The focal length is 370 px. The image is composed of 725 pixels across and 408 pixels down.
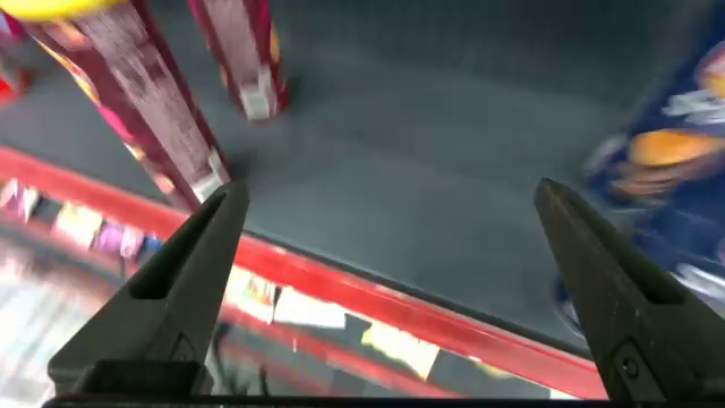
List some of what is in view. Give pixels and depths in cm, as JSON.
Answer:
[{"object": "purple cans", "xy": [159, 102], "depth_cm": 23.4}, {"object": "blue can", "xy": [670, 159], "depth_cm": 27.4}]

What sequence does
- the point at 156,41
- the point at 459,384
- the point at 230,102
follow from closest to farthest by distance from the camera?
the point at 156,41 → the point at 230,102 → the point at 459,384

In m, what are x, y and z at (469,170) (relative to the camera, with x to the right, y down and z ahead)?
(0.107, -0.036, 0.378)

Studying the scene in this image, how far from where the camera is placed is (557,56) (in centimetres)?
40.3

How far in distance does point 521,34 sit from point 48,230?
1017mm

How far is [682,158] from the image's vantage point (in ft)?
0.881

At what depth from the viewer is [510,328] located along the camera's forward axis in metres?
0.292

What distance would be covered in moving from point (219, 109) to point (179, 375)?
1.382ft

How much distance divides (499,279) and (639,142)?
0.486ft

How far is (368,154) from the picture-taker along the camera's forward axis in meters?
0.391

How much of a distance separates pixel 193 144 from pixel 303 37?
292 millimetres

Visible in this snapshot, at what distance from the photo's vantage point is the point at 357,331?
69.9cm

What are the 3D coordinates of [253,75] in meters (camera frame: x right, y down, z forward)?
(-0.110, -0.130, 0.368)

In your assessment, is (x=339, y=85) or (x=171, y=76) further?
(x=339, y=85)

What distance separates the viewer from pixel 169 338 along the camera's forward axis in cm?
7.5

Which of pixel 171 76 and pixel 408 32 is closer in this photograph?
pixel 171 76

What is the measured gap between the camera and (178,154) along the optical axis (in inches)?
10.68

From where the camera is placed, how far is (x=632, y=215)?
13.09 inches
